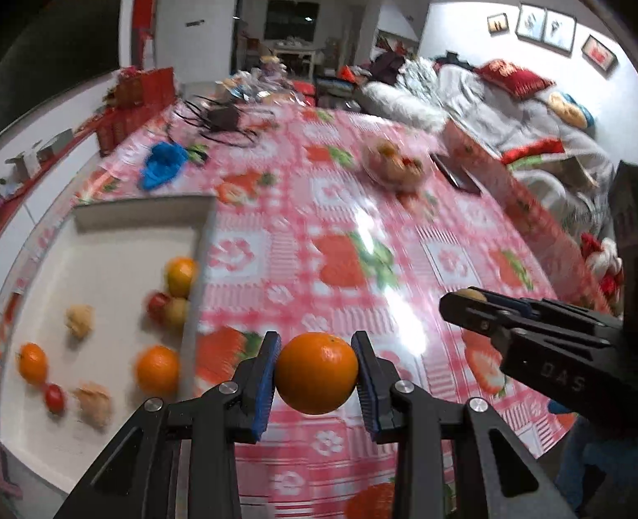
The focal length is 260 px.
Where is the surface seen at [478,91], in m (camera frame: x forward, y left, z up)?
(1.453, -1.315, 1.414)

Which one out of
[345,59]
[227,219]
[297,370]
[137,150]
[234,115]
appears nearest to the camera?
[297,370]

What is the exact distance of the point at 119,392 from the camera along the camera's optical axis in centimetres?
12.5

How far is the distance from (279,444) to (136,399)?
108 mm

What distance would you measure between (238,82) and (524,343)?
119.6 centimetres

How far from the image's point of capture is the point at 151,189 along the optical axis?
292 mm

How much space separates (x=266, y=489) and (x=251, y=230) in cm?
23.6

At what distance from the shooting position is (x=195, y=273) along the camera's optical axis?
17.5cm

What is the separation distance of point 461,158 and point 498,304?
0.573m

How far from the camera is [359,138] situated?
50.1 centimetres

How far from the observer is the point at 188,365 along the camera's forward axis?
131mm

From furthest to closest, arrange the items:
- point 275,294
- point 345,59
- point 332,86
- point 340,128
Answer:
point 345,59, point 332,86, point 340,128, point 275,294

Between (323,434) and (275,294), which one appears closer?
(323,434)

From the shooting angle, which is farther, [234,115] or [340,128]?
[340,128]

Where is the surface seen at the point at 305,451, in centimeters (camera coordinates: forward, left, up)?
(13.2, 0.8, -12.4)

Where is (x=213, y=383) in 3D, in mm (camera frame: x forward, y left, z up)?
(154, 74, -87)

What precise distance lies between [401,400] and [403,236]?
0.250m

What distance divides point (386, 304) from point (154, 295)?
0.198 m

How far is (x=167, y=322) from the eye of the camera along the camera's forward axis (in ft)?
0.521

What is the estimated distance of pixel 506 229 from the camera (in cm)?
37.4

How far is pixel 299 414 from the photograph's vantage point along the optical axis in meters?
0.149

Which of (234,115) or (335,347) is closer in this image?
(335,347)

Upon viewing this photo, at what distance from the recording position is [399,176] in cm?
34.7
